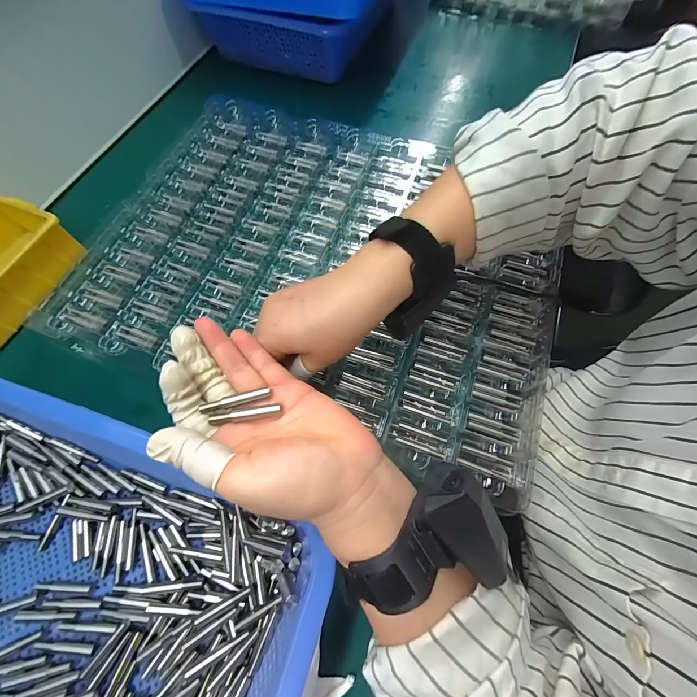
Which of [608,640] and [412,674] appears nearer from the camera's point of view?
[412,674]

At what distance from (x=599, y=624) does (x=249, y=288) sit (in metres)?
0.38

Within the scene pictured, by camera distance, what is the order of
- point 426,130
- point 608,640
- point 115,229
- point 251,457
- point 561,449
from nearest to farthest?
1. point 251,457
2. point 608,640
3. point 561,449
4. point 115,229
5. point 426,130

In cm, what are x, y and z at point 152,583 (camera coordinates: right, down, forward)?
(-14.8, 17.8, 24.6)

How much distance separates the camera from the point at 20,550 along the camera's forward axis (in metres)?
0.26

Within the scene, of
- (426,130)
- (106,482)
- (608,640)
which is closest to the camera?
(608,640)

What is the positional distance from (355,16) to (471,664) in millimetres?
650

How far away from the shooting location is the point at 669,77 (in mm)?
188

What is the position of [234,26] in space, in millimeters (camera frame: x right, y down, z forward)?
(-166, -467, 472)

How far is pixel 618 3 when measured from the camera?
1.704ft

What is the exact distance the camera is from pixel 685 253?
231 millimetres

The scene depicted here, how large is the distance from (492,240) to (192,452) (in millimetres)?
229

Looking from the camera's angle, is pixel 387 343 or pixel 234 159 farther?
pixel 234 159

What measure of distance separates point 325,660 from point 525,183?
0.36m

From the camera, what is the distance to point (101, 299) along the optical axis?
0.35m

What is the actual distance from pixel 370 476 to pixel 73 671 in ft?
0.86

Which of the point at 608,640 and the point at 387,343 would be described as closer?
the point at 608,640

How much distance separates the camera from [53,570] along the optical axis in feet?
0.84

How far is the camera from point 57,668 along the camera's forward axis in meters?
0.23

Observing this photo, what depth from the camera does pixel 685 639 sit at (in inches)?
6.03

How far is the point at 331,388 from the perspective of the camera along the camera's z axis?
0.30 meters

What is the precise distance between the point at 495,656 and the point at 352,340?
196mm

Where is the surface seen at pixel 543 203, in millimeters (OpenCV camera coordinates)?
(131, -97, 218)
